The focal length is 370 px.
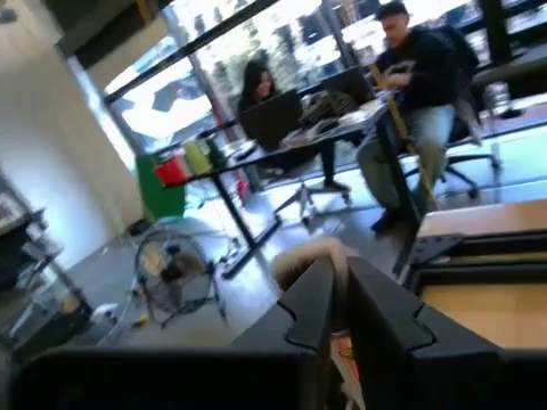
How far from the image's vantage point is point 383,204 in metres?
2.178

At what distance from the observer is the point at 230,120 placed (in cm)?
388.0

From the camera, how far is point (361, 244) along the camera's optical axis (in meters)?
2.192

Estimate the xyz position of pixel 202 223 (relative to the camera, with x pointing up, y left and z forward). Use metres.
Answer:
(-0.198, 0.735, 3.955)

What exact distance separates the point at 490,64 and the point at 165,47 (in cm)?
374.4

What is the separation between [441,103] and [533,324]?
6.439 feet

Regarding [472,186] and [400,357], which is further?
[472,186]

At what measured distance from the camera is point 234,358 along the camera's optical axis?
0.115 ft

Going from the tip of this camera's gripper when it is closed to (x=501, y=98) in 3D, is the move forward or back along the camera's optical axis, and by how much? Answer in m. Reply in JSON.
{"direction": "forward", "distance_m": 0.526}

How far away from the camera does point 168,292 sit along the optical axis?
241.7 cm

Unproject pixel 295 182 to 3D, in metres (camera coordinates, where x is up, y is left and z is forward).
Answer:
(0.218, -0.227, 3.634)

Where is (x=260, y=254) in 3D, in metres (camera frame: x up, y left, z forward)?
(-0.379, 0.093, 2.839)

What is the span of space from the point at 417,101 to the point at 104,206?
3759 mm

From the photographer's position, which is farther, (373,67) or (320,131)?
(373,67)

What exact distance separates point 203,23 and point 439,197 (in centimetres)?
270.9

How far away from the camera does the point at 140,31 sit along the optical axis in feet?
12.673

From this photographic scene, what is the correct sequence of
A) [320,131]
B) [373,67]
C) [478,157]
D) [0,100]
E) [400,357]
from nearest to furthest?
1. [400,357]
2. [320,131]
3. [373,67]
4. [478,157]
5. [0,100]

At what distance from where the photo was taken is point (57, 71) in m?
4.275

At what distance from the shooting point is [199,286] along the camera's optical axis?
244.4 centimetres

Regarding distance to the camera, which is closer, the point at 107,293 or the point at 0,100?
the point at 107,293

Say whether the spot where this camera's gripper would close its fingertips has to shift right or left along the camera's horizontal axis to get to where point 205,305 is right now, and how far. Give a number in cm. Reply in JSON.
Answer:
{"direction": "left", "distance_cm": 46.7}

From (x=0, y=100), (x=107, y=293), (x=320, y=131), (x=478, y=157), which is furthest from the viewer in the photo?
(x=0, y=100)

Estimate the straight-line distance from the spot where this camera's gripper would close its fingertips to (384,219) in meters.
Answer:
2.219

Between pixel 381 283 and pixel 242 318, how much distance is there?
2.194 metres

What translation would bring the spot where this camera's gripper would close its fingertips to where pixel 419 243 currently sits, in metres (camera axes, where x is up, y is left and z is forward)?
(-0.031, -0.177, 0.372)

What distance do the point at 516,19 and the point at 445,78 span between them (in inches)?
57.18

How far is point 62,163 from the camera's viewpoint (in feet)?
13.804
